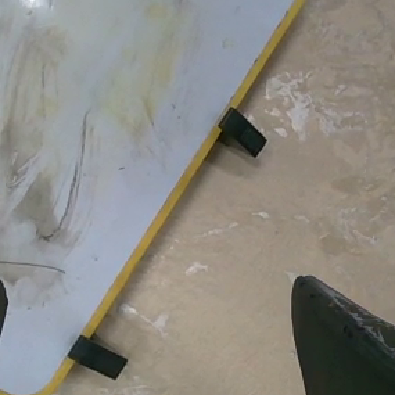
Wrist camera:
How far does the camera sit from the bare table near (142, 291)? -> About 319 mm.
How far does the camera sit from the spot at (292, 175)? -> About 330 mm.
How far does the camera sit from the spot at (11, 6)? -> About 248 mm.
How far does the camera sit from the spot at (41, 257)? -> About 270 mm.
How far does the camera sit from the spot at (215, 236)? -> About 324 mm.
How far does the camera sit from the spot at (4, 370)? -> About 267 mm.
